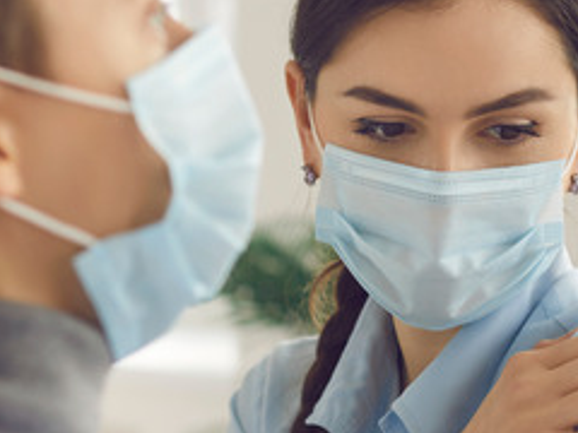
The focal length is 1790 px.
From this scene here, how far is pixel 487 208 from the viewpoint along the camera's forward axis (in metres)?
1.16

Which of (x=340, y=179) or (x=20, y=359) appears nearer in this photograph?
(x=20, y=359)

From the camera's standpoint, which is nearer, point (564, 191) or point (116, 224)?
point (116, 224)

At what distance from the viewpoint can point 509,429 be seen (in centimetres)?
103

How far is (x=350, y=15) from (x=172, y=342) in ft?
11.6

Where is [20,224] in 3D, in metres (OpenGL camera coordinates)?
(-0.12, 0.00, -0.83)

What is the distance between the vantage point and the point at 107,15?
85 centimetres

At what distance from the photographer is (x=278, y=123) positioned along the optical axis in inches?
127

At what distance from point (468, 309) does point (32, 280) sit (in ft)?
1.42

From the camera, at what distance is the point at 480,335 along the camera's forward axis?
3.93 ft

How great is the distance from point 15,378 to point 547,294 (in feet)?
1.65

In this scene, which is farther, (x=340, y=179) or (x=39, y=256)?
(x=340, y=179)

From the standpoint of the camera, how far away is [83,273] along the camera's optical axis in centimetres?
85

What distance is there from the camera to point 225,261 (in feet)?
3.10

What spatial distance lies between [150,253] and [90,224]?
51mm

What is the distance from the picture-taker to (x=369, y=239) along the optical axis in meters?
1.21

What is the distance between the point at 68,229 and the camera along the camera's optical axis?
33.0 inches

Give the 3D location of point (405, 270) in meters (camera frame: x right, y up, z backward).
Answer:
(0.08, -0.04, -1.20)

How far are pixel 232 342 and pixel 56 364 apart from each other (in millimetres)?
3806

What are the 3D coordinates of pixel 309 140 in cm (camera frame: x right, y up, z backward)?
(1, 5, -128)

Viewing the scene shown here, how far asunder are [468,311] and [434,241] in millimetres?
62
